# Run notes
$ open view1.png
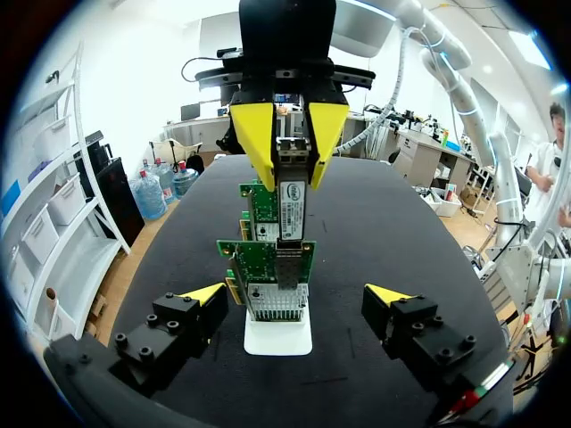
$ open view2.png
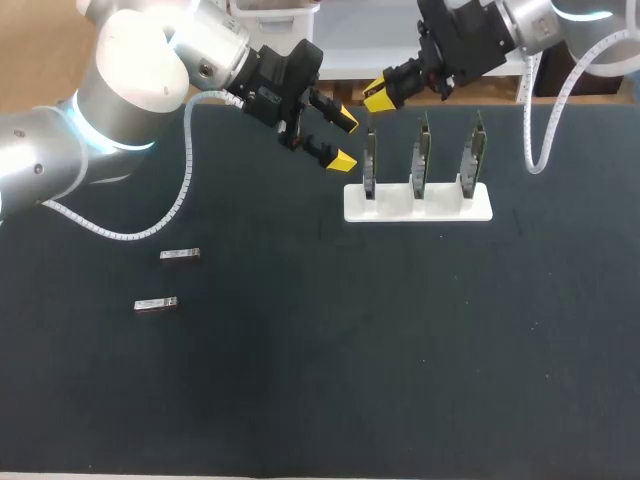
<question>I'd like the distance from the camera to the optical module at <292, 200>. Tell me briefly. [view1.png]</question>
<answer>Depth: 10.6 cm.</answer>
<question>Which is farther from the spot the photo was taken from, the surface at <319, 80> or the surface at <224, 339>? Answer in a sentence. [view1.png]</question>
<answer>The surface at <224, 339> is farther.</answer>
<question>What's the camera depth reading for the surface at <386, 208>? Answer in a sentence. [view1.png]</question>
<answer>It's roughly 43.0 cm from the lens.</answer>
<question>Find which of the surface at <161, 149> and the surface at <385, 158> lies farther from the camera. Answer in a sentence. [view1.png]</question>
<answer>The surface at <385, 158> is farther.</answer>
